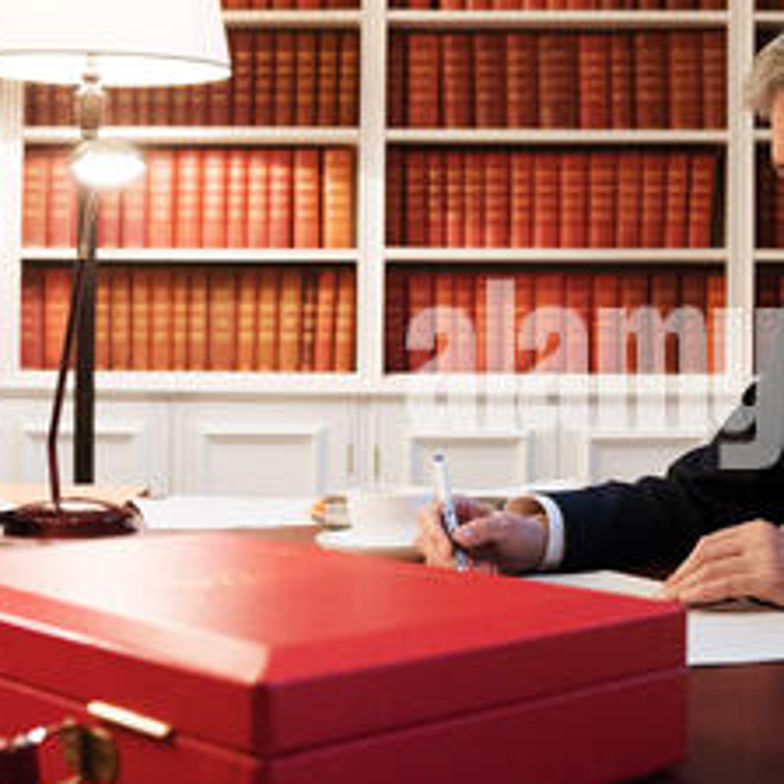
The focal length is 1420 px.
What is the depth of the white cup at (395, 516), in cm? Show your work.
Endpoints: (347, 499), (432, 501)
True size ~ 8.0 cm
Size in the image = sqrt((432 - 347)**2 + (501 - 499)**2) = 85 px
Depth = focal length * true size / size in the image = 1420 * 8.0 / 85 = 133.6 cm
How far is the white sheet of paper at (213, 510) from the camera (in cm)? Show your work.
Endpoints: (139, 511), (312, 511)
True size ~ 20.3 cm
Size in the image = 312 - 139 = 173 px
Depth = focal length * true size / size in the image = 1420 * 20.3 / 173 = 166.6 cm
